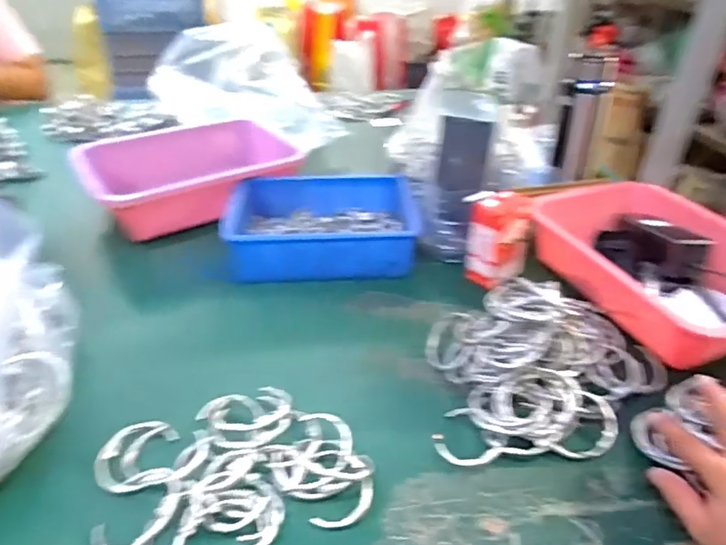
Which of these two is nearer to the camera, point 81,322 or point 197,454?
point 197,454

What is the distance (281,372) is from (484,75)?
2.124m

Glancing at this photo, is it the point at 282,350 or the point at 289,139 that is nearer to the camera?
the point at 282,350

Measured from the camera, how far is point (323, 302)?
0.641 metres

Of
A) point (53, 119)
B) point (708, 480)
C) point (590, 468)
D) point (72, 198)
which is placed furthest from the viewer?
point (53, 119)

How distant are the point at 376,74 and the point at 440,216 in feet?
7.418

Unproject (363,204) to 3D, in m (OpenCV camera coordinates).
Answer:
(0.001, -0.101, 0.776)

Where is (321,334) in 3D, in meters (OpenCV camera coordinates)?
(-0.047, 0.071, 0.604)

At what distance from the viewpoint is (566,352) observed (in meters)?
0.509

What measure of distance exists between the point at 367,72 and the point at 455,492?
257.4 cm

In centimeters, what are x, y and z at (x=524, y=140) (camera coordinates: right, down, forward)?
(28.8, -23.6, 92.4)

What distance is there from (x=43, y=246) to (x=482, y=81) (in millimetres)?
2058

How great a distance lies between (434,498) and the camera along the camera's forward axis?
1.398 feet

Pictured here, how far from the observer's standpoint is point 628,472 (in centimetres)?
44.1

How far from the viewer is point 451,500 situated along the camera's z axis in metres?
0.417

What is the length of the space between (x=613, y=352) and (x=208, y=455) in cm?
40.7

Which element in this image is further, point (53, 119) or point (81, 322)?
point (53, 119)

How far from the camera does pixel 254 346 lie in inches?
23.18

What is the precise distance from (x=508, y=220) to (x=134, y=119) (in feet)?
2.677

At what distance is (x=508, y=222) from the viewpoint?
0.627 metres

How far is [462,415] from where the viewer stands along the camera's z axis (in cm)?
48.8

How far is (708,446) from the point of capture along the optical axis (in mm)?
397

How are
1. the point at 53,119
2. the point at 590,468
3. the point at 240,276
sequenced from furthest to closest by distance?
the point at 53,119
the point at 240,276
the point at 590,468
